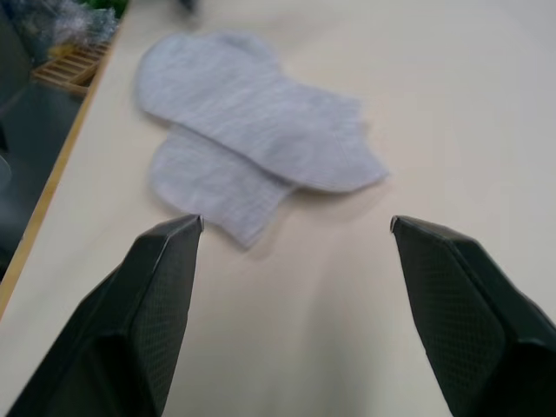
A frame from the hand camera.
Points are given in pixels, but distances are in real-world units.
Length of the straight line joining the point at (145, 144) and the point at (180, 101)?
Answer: ~4.3 cm.
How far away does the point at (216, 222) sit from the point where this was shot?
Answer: ~16.1 cm.
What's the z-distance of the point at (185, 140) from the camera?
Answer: ~19.7 cm.
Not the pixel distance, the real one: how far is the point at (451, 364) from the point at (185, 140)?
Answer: ~17.2 cm.
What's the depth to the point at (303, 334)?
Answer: ~12.8 cm.
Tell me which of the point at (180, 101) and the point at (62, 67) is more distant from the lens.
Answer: The point at (62, 67).
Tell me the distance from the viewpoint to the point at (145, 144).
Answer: ~19.6 cm.
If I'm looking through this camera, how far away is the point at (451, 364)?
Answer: ~6.8 cm.
